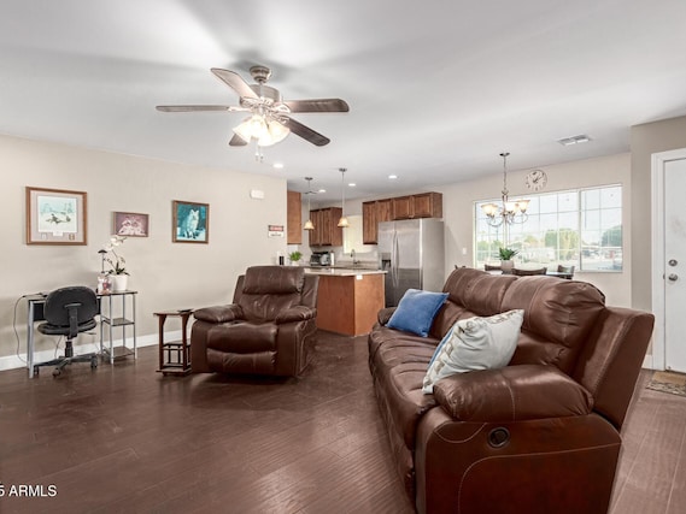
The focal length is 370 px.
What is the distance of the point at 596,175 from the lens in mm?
4954

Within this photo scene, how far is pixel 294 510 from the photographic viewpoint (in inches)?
66.0

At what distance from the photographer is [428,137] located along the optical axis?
4071 millimetres

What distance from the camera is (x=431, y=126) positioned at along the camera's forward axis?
12.2 feet

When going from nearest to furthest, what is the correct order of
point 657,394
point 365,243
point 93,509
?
point 93,509, point 657,394, point 365,243

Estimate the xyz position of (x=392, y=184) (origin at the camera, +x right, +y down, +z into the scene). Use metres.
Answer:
(0.92, -1.34, 6.80)

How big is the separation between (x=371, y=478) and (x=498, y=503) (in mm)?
688

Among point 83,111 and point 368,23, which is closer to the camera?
point 368,23

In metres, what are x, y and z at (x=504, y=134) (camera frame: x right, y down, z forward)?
(1.75, -1.33, 3.93)

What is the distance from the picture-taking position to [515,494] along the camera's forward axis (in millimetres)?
1404

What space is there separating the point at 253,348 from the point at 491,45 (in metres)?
2.90

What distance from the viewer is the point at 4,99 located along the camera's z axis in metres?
3.10

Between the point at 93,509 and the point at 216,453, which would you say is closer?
the point at 93,509

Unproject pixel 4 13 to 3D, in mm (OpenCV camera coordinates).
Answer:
(-1775, -1279, 2015)

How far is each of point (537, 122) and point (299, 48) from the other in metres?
2.52

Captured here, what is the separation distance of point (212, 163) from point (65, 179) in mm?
1668

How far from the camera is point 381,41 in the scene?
223 centimetres

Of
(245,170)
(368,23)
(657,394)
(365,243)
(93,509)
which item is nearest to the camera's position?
(93,509)

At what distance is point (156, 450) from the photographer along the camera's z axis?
2.22 meters

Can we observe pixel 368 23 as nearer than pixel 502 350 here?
No

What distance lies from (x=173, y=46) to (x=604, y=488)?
3154mm

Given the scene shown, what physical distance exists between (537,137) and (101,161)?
5116 mm

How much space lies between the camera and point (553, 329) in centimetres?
172
